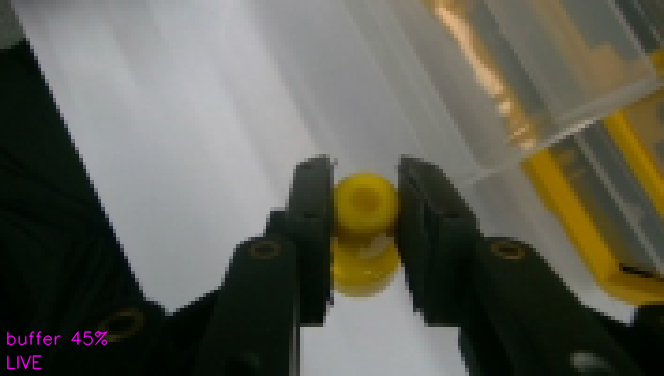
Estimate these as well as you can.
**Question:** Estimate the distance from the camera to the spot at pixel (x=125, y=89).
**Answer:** The camera is 13.6 inches from the spot at pixel (x=125, y=89).

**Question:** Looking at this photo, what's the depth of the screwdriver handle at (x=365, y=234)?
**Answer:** 3.8 inches from the camera.

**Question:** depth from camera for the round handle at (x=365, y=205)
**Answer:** Maybe 3.9 inches.

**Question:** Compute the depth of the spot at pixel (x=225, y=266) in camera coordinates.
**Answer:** I'd say 13.1 inches.

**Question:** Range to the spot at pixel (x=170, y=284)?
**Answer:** Looks like 13.2 inches.

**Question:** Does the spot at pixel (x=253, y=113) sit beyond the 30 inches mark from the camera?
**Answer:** no

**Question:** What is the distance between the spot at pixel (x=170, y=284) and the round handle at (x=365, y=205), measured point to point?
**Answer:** It's about 11.5 inches.

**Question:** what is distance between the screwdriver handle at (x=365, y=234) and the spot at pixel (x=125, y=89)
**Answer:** Approximately 13.1 inches.

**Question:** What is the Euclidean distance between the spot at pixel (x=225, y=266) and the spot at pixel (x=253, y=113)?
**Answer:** Approximately 5.3 inches.

